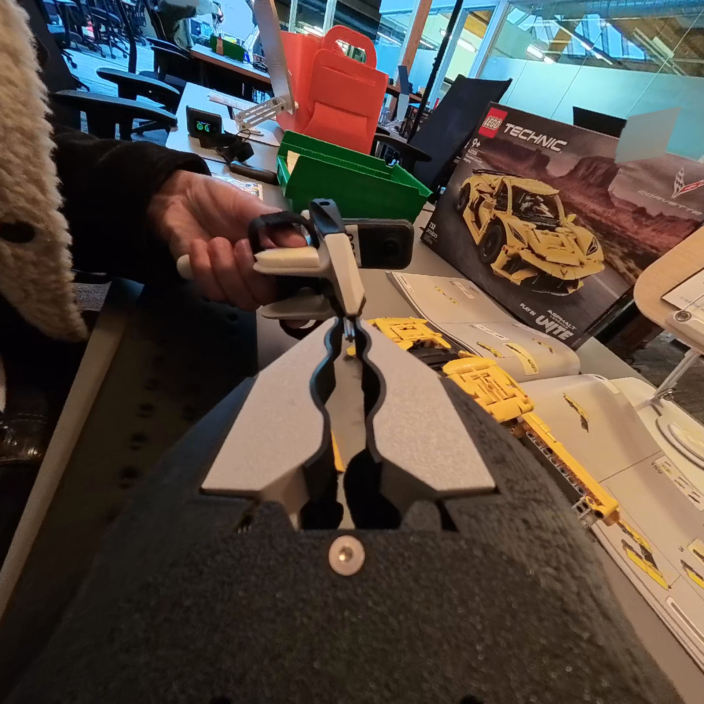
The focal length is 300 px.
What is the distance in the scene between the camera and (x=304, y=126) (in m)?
0.958

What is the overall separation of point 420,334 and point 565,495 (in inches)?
7.13

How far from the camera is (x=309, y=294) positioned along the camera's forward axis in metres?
0.210

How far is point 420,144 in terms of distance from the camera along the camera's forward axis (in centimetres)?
140.4

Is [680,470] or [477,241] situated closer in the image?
[680,470]

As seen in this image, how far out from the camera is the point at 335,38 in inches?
32.64

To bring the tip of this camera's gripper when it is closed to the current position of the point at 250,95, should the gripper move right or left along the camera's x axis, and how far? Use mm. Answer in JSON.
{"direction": "left", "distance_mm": 861}

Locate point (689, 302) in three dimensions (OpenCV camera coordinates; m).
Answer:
(0.377, -0.055, 0.329)

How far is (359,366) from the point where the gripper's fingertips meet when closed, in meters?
0.164

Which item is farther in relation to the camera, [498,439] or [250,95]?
[250,95]

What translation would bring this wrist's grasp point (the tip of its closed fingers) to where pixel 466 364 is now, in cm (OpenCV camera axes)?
(9.9, 2.6, 10.1)

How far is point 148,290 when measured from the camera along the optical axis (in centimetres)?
26.5

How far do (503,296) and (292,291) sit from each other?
18.03 inches

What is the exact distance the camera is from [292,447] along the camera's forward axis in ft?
0.239

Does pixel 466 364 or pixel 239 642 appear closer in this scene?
pixel 239 642

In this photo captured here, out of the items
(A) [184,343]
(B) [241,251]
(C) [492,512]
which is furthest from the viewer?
(A) [184,343]

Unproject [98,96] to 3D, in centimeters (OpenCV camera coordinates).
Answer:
(-60.4, -60.8, 70.3)

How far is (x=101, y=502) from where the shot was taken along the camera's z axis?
5.70 inches

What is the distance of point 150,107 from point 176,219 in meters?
0.823

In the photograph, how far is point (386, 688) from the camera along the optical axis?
0.122ft

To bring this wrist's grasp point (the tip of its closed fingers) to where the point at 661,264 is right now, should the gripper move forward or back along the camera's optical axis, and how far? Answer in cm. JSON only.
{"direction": "forward", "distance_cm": 20.7}

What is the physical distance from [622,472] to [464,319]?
0.819ft

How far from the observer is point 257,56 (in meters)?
2.875

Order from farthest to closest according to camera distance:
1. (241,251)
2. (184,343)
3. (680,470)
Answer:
(680,470) > (184,343) > (241,251)

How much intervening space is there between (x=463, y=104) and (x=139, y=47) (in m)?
3.777

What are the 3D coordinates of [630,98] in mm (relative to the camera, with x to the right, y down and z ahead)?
(3050, -2769, 3230)

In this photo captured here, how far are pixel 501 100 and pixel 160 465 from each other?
20.012 feet
